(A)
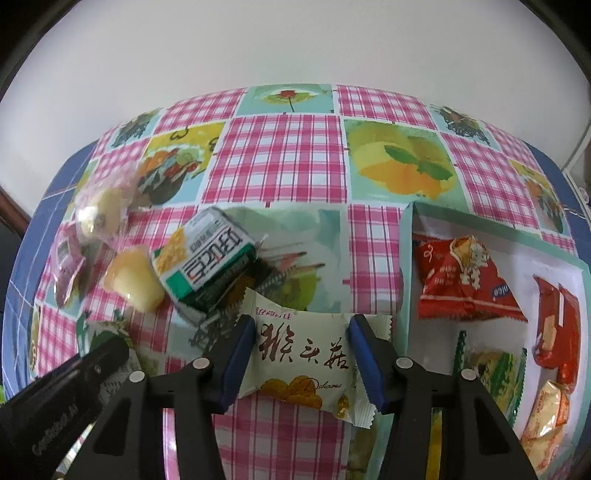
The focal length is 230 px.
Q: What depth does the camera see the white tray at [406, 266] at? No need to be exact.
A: 123 millimetres
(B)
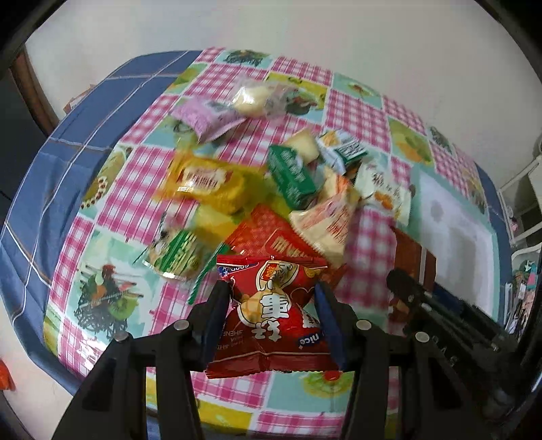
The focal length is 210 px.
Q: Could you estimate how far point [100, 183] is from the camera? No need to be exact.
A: 208 millimetres
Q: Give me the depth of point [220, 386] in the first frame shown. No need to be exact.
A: 63 millimetres
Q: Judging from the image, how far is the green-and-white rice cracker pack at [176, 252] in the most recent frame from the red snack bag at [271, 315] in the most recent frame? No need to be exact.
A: 119 millimetres
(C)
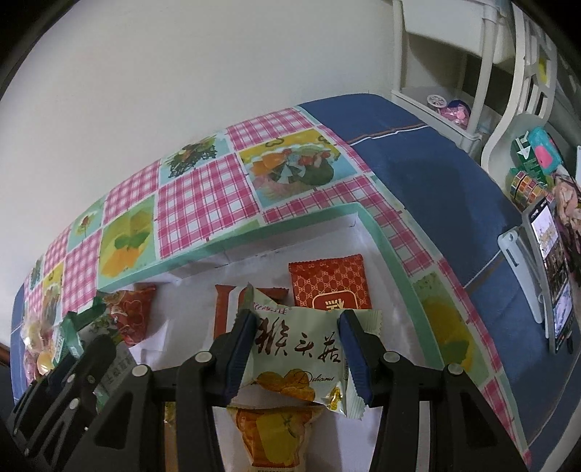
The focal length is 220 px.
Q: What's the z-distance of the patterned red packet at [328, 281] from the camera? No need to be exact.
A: 169 millimetres
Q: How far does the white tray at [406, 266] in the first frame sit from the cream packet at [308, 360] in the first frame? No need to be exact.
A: 76 millimetres
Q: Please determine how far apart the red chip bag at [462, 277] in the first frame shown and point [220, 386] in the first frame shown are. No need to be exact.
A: 123 millimetres
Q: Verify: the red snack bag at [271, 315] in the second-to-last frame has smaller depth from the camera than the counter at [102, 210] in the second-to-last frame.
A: yes
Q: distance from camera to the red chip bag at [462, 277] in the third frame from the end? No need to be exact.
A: 99 millimetres
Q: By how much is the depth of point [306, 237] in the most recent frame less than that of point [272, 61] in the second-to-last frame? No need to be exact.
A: 129 millimetres
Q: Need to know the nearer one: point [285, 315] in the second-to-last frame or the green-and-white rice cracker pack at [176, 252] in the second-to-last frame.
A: point [285, 315] in the second-to-last frame
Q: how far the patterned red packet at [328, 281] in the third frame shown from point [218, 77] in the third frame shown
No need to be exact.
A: 346 millimetres
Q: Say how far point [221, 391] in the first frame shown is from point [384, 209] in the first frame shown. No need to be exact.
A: 160 millimetres
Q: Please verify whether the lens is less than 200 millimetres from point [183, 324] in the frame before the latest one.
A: yes
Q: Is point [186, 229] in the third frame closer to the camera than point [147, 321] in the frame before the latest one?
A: no
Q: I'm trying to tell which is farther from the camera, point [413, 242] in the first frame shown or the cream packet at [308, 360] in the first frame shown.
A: point [413, 242] in the first frame shown
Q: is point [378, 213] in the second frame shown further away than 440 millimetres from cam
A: no
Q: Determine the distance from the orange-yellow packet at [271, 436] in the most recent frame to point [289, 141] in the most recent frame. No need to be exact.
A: 313 millimetres
